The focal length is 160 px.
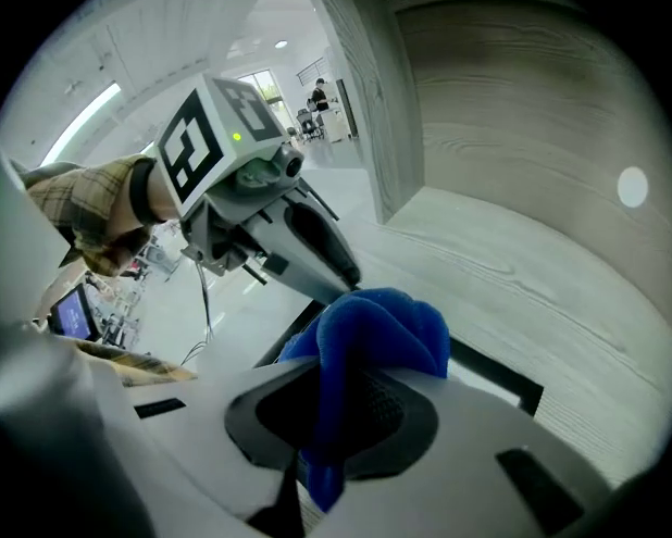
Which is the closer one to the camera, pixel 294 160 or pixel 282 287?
pixel 294 160

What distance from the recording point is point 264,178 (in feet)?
0.332

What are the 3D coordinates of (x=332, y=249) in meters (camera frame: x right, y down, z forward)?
(-0.004, -0.020, 0.165)

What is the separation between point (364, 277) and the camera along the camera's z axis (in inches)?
6.86

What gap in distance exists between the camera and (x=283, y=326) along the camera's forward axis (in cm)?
16.2

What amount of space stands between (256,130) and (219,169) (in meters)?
0.038

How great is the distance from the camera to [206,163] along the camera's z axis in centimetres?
6.2

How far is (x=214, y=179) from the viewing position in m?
0.067

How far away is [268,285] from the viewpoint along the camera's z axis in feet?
0.708

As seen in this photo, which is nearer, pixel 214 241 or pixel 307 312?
pixel 214 241

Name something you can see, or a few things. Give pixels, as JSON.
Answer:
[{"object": "cloth", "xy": [376, 326]}]

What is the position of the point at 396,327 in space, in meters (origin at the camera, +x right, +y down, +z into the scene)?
(0.038, 0.037, 0.097)

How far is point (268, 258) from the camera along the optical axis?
0.359 ft

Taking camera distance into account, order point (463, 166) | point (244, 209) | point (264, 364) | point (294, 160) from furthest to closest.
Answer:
point (463, 166) → point (264, 364) → point (294, 160) → point (244, 209)

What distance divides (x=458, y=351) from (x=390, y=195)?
0.191 metres

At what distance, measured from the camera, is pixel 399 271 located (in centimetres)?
16.5

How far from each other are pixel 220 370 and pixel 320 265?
17.5 cm

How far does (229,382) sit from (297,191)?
15.9 centimetres
